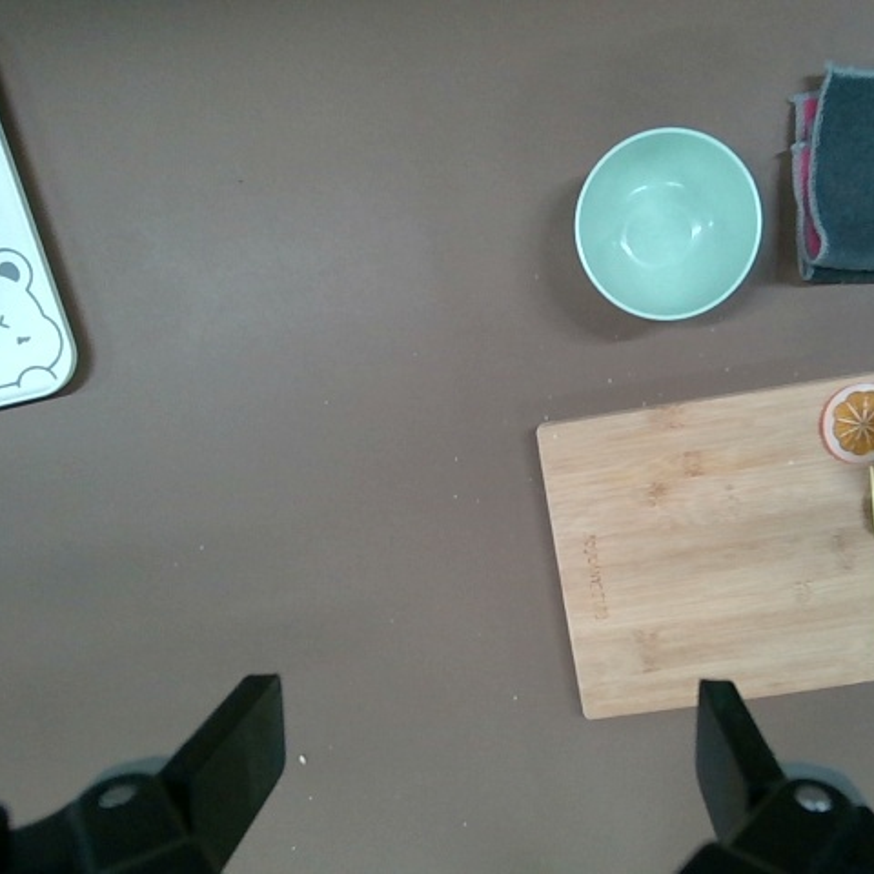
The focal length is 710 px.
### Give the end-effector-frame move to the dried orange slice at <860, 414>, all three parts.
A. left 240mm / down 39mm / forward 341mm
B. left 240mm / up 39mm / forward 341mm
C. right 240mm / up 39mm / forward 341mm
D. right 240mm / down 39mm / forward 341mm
C. right 240mm / up 39mm / forward 341mm

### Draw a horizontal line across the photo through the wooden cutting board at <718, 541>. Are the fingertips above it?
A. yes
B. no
B. no

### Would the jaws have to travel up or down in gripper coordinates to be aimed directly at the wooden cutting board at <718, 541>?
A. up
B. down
B. down

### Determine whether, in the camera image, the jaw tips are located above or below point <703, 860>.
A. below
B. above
B. above

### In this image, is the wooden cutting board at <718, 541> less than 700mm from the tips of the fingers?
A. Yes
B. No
A. Yes

